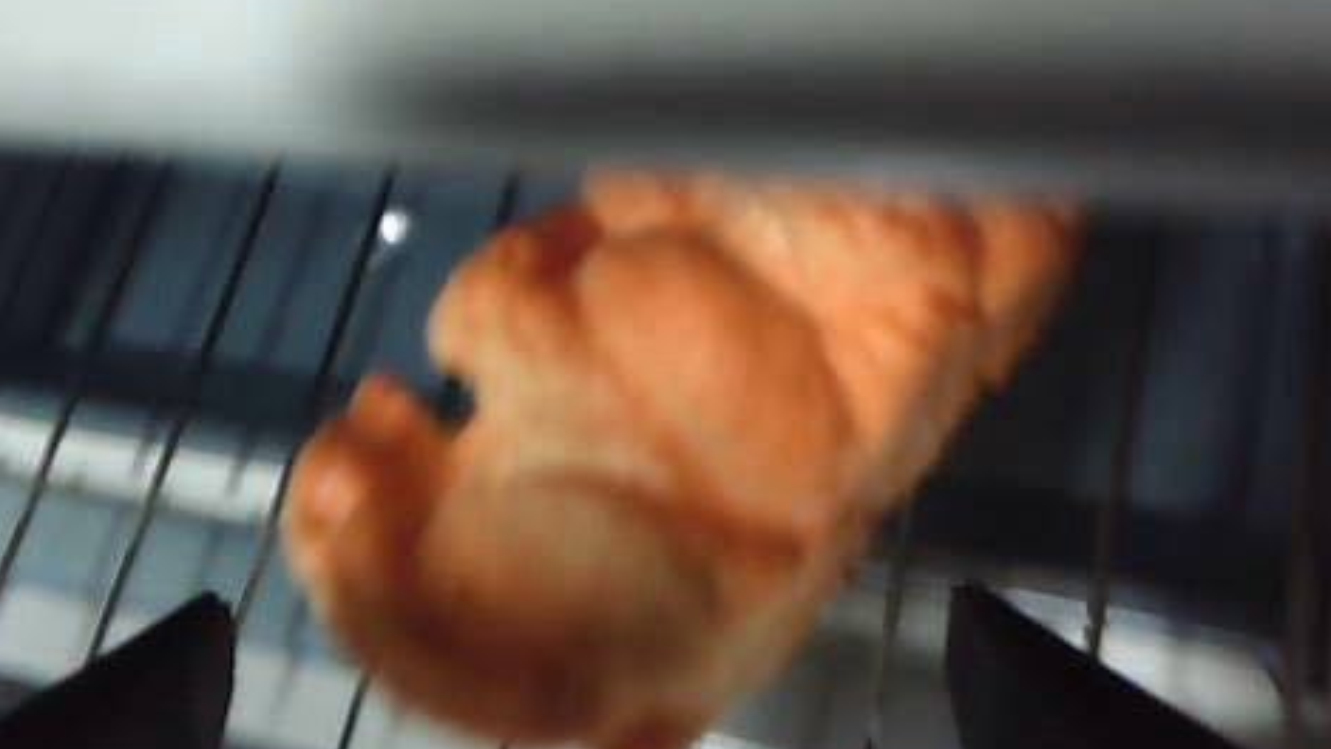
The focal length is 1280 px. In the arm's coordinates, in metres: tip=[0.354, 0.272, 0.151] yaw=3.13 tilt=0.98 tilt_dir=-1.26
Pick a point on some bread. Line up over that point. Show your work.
Bread: at (651, 458)
Where the gripper would land: (597, 632)
Gap right in the picture: about 0.008 m
Gap up in the picture: about 0.014 m
Picture right, in the arm's axes = (cos(yaw), sin(yaw)) = (cos(3.13), sin(3.13)) = (-1.000, 0.012)
Picture up, in the arm's axes = (-sin(yaw), cos(yaw)) = (-0.012, -1.000)
Move = gap right * picture right + gap up * picture up = 0.008 * (-1.000, 0.012) + 0.014 * (-0.012, -1.000) = (-0.008, -0.014) m
Goal = tip + move = (0.354, 0.272) + (-0.008, -0.014) = (0.346, 0.258) m
Distance to move = sqrt((-0.008)^2 + (-0.014)^2) = 0.016 m
Lined up to begin with (within 0.02 m)? 0.016 < 0.02, so yes
